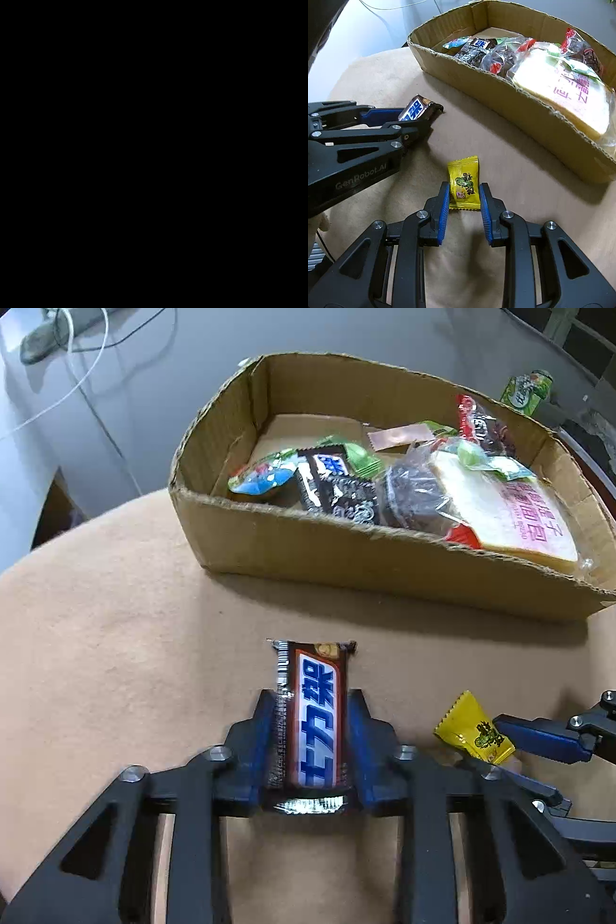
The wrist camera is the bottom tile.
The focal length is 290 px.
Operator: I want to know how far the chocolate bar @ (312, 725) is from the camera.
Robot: ~4.0 inches.
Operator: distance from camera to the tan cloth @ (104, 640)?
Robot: ~5.1 inches.
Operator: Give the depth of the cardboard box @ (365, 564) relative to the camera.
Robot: ~4.4 inches.
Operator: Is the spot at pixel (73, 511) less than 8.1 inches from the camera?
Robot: No.
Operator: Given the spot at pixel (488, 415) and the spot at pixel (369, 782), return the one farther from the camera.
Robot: The spot at pixel (488, 415).
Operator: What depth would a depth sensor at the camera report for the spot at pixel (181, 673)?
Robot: ~5.0 inches.
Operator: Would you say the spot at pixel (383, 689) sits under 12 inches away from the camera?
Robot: Yes.
